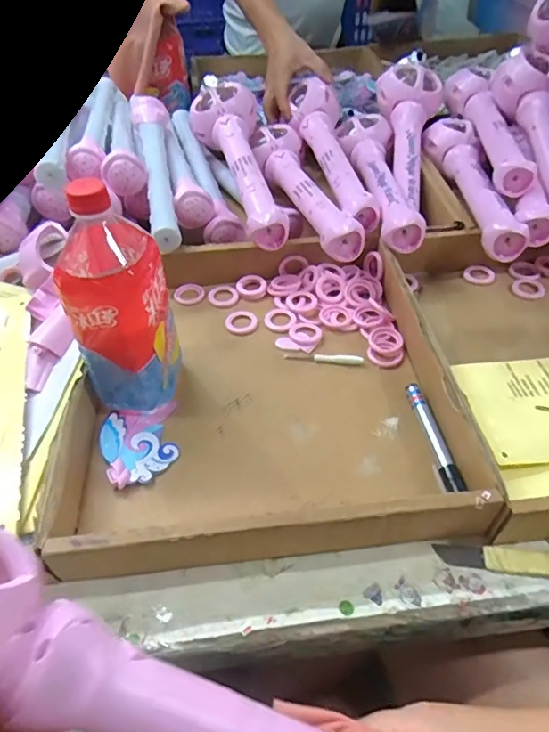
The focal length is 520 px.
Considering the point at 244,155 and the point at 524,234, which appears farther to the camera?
the point at 244,155

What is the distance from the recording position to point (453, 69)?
3.714 feet

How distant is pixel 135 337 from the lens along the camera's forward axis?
0.44 meters

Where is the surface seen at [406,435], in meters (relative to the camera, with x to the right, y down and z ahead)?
(0.125, 0.066, 0.489)

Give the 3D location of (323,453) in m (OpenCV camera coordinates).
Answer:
(0.045, 0.082, 0.483)

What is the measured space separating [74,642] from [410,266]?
0.57 metres

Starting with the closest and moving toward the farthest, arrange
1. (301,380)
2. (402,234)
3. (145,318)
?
(145,318) → (301,380) → (402,234)

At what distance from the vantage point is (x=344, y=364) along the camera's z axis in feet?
1.81

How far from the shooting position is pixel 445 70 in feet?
3.73

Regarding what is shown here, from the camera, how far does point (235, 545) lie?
16.64 inches

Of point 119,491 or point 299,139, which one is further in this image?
point 299,139

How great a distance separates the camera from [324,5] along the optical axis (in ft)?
3.65

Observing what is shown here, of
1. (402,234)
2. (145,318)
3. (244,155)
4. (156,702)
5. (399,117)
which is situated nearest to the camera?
(156,702)

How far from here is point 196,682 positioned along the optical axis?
0.26 meters

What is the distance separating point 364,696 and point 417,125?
747mm

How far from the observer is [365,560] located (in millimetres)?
416

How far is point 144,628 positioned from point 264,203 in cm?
46.1

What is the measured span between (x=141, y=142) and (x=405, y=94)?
1.304ft

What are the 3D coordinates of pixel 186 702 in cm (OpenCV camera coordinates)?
(-4.3, 16.4, 25.2)

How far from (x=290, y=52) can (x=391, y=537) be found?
737mm

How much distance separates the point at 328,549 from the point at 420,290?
35.0cm

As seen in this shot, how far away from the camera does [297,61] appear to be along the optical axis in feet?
2.55

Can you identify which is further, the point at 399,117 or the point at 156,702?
the point at 399,117
